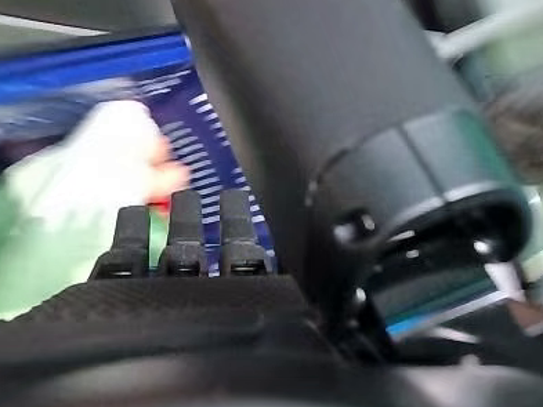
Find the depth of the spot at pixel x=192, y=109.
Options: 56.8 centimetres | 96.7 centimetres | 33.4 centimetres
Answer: 56.8 centimetres
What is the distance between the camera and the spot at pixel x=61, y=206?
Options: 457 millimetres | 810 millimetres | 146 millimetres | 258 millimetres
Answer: 457 millimetres
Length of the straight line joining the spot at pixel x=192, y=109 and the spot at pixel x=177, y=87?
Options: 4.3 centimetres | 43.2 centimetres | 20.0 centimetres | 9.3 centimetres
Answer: 4.3 centimetres
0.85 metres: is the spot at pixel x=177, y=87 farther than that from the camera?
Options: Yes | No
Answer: No
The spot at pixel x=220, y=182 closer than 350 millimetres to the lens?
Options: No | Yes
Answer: No
